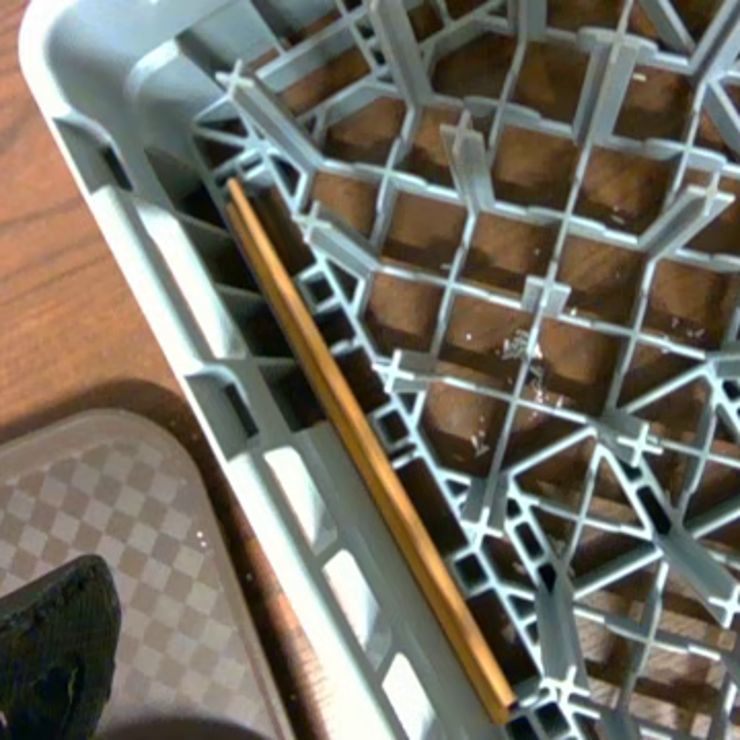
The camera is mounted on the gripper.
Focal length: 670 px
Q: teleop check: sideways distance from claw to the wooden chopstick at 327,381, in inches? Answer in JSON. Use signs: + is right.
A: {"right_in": -1.8}
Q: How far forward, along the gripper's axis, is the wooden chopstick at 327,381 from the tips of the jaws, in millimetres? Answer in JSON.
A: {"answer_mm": 175}
